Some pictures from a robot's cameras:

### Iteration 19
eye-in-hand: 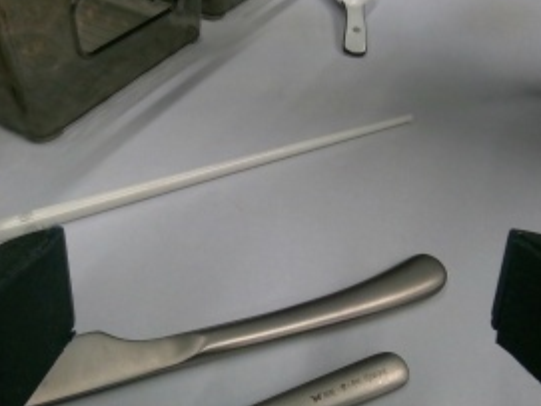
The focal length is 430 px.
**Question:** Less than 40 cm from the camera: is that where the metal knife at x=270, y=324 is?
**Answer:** Yes.

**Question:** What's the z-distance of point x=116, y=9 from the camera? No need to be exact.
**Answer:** 22 cm.

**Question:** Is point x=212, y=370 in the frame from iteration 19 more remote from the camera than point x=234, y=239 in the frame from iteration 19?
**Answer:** No.

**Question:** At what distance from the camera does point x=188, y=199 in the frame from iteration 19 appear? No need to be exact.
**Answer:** 20 cm.


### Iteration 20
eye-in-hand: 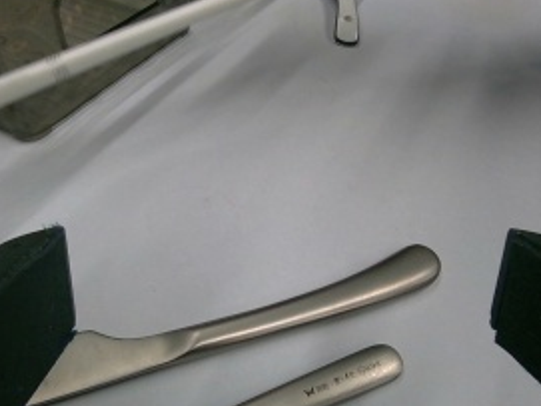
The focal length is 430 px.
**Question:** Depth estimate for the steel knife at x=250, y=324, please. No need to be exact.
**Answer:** 15 cm.

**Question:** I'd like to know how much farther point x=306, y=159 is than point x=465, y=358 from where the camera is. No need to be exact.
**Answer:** 7 cm.

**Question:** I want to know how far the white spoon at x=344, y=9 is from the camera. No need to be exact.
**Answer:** 34 cm.

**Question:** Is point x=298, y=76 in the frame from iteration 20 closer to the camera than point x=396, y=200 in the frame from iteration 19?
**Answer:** No.


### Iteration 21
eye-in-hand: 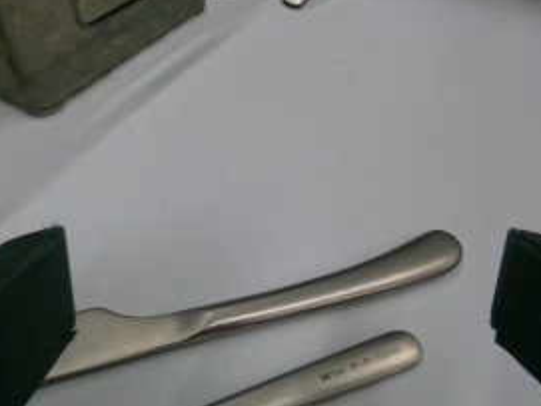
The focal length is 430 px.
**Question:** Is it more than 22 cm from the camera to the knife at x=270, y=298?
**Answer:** No.

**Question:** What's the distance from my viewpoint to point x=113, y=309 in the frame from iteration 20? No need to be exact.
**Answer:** 15 cm.

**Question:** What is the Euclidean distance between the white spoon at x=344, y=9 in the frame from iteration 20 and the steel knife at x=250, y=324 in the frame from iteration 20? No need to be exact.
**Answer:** 27 cm.

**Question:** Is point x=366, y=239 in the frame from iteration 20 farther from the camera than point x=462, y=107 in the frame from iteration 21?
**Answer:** No.

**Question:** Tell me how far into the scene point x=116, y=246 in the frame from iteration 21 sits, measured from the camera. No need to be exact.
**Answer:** 16 cm.

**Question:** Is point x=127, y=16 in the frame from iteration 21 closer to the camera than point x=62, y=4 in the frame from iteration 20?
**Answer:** No.

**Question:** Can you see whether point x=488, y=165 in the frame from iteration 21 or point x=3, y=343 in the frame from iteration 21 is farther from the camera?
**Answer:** Point x=488, y=165 in the frame from iteration 21.

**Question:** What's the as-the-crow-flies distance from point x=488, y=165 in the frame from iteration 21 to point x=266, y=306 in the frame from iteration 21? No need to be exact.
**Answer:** 14 cm.

